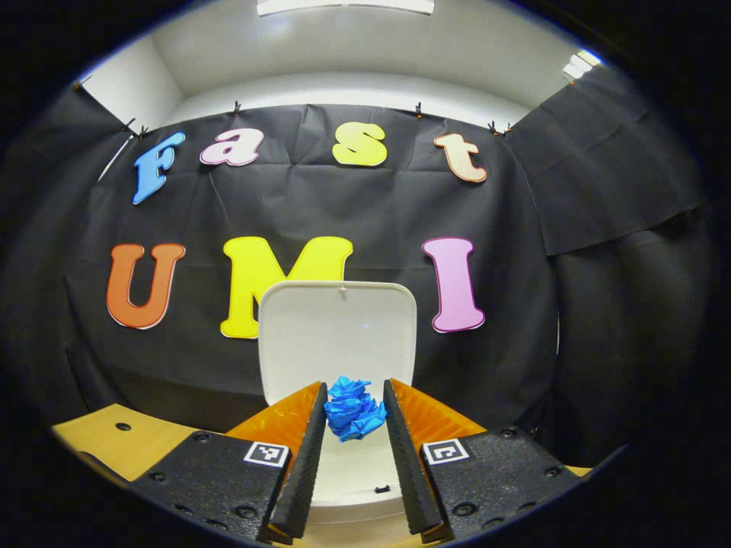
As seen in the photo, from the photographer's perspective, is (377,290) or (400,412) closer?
(400,412)

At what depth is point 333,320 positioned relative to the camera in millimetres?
246

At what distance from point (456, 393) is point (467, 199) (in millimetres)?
672

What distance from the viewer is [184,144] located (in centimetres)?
58.7

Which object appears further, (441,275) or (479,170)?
(479,170)

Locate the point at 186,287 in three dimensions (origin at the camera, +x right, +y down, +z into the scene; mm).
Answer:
(-448, 34, 494)

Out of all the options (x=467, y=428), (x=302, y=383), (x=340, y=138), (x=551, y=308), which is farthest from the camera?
(x=340, y=138)

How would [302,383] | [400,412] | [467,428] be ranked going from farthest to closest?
[302,383] > [400,412] > [467,428]

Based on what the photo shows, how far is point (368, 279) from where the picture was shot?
1.945 ft

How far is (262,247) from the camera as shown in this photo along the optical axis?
1.872 feet

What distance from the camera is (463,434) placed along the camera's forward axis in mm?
73

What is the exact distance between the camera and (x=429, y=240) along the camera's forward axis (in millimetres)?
644

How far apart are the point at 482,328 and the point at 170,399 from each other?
2.845 feet

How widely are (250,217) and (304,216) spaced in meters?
0.147

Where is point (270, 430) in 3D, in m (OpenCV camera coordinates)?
(-0.040, 0.077, 0.079)

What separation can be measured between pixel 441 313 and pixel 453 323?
0.148 feet

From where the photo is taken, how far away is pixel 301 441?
0.240 feet

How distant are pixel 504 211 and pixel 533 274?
0.255m

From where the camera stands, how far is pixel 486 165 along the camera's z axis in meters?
0.784

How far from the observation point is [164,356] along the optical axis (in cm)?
41.6

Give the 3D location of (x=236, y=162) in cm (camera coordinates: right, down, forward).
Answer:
(-40.0, -40.4, 61.5)

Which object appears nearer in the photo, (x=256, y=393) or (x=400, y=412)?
(x=400, y=412)

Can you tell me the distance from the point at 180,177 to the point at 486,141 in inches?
47.49
